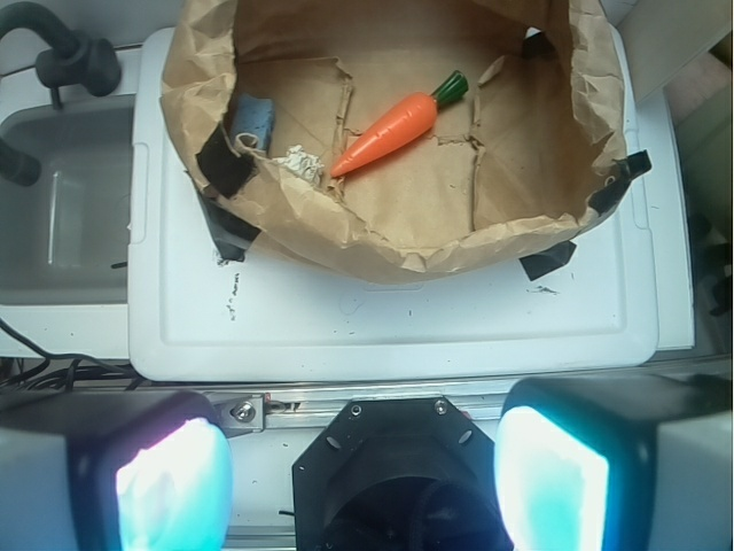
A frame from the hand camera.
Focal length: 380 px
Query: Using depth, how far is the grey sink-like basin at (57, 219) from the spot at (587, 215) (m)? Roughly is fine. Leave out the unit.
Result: 0.47
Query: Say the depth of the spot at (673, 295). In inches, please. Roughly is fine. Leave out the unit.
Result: 11
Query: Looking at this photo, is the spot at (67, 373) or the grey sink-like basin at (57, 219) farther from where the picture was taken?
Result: grey sink-like basin at (57, 219)
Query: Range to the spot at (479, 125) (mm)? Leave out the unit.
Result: 292
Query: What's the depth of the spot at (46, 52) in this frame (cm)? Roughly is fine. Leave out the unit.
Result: 29
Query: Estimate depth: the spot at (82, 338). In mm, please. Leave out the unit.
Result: 311
